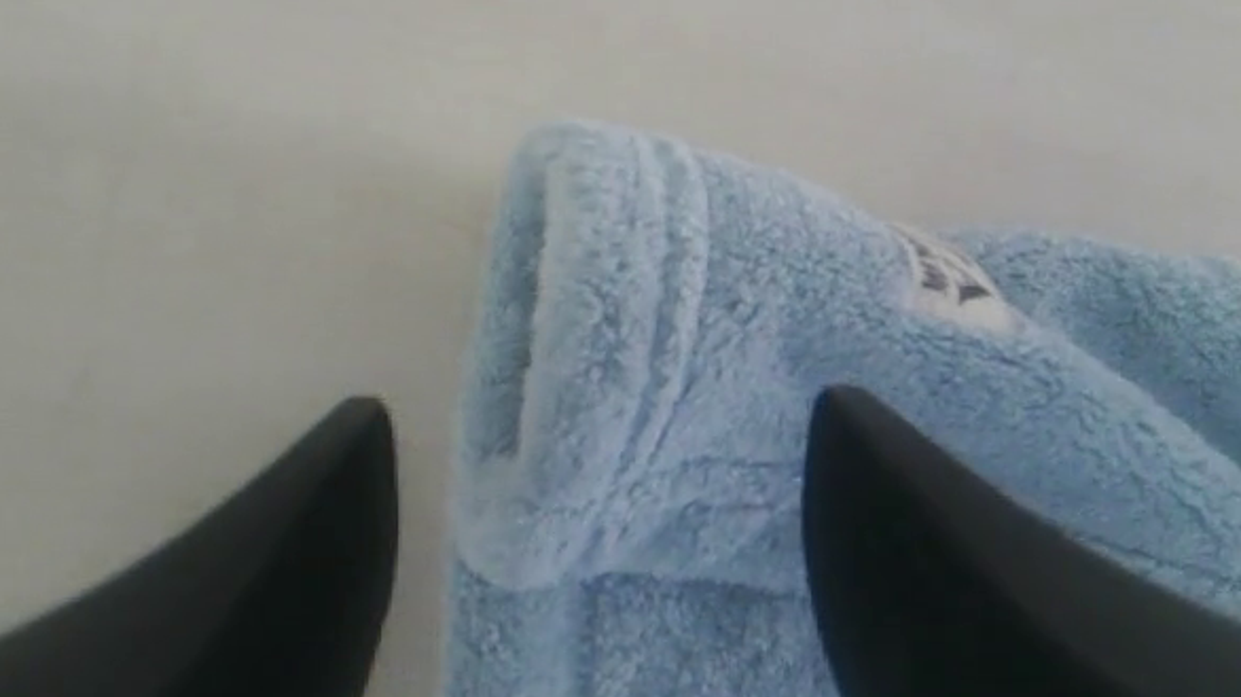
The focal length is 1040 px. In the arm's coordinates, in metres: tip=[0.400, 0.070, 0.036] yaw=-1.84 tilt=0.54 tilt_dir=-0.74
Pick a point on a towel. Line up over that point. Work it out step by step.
Towel: at (649, 498)
Going straight down, the gripper lands at: (587, 500)
Offset right in the image ~ 0.011 m
Offset up in the image ~ -0.001 m
Image right, in the arm's axes = (cos(yaw), sin(yaw)) = (cos(-1.84), sin(-1.84)) = (-0.266, -0.964)
Image up, in the arm's axes = (-sin(yaw), cos(yaw)) = (0.964, -0.266)
Move = offset right * image right + offset up * image up = 0.011 * (-0.266, -0.964) + (-0.001) * (0.964, -0.266) = (-0.004, -0.010) m
New position = tip + move = (0.400, 0.070) + (-0.004, -0.010) = (0.396, 0.060) m
Length of the move = sqrt((-0.004)**2 + (-0.010)**2) = 0.011 m
Lined up before the move (within 0.02 m)? 0.011 < 0.02, so yes
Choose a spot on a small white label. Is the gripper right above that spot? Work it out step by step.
Small white label: at (947, 278)
Going straight down, the gripper lands at: (587, 500)
Offset right in the image ~ 0.053 m
Offset up in the image ~ 0.029 m
Image right, in the arm's axes = (cos(yaw), sin(yaw)) = (cos(-1.84), sin(-1.84)) = (-0.266, -0.964)
Image up, in the arm's axes = (-sin(yaw), cos(yaw)) = (0.964, -0.266)
Move = offset right * image right + offset up * image up = 0.053 * (-0.266, -0.964) + 0.029 * (0.964, -0.266) = (0.014, -0.059) m
New position = tip + move = (0.400, 0.070) + (0.014, -0.059) = (0.414, 0.011) m
Length of the move = sqrt(0.014**2 + (-0.059)**2) = 0.061 m
Lined up (within 0.02 m)? 0.061 >= 0.02, so no
